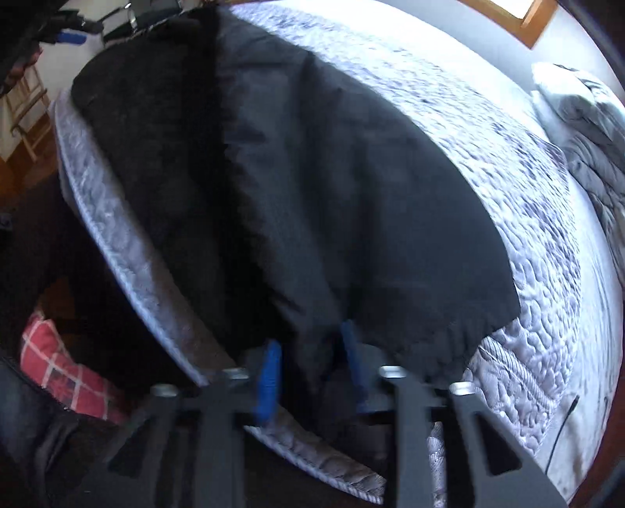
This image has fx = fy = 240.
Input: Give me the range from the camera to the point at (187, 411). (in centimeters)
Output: Approximately 5.3 cm
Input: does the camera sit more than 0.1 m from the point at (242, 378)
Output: No
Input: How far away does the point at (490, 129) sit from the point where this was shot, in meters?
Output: Approximately 0.347 m
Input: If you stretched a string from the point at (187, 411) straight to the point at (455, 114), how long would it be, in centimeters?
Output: Approximately 53.7 cm
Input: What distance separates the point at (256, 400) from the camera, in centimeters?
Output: Approximately 6.0 cm
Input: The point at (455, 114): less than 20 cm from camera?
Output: No
